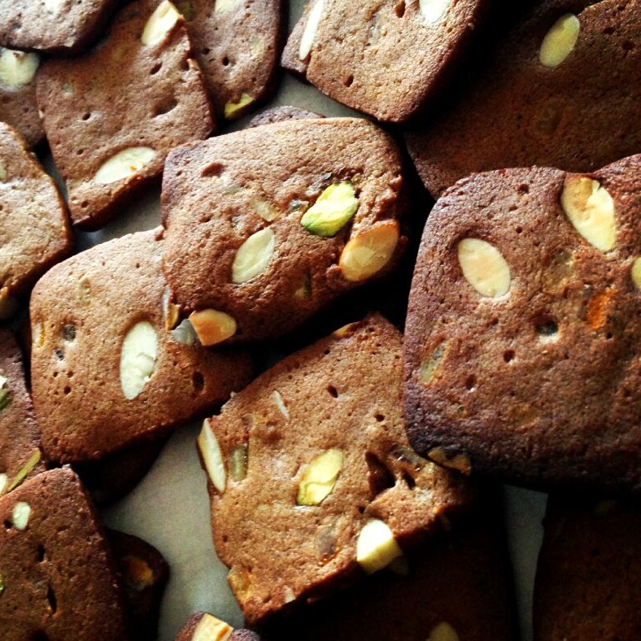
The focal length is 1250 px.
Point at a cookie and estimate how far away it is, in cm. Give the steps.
Location: (320, 472)
Opposite edges: (255, 623), (386, 323)
Span in the image = √((386 − 255)² + (623 − 323)²) = 327 px
Actual span ≈ 6.6 cm
Distance = focal length × actual span / span in the image = 1250 × 6.6 / 327 = 25.2 cm
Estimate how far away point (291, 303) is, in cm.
26.1
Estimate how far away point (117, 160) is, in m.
0.304
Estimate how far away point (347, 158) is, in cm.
26.6
